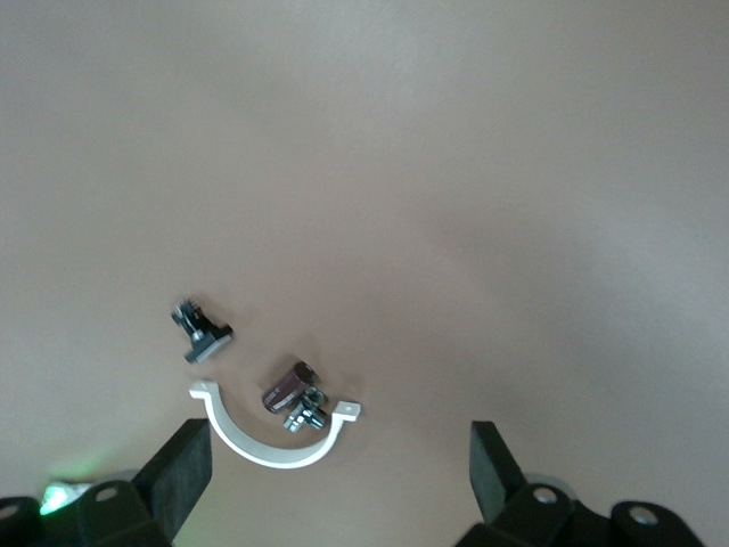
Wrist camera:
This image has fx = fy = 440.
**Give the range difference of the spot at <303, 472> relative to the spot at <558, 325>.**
By about 11.5 centimetres.

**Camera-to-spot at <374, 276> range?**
I'd estimate 44.7 centimetres.

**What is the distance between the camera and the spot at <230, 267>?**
47.2 centimetres from the camera.

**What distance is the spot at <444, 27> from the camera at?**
Depth: 36.6 centimetres.

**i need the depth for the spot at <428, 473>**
The depth is 50.9 centimetres.

